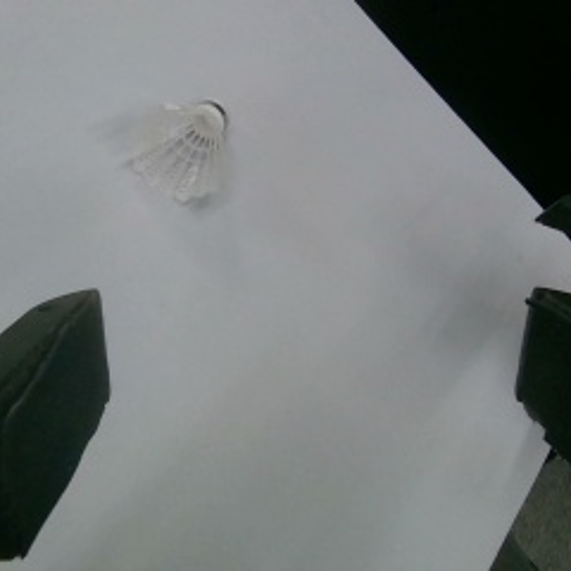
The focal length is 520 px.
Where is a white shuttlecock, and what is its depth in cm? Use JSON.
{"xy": [179, 139], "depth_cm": 36.1}
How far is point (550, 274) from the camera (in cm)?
47.0
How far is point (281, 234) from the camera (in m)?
0.363
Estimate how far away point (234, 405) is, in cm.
29.8
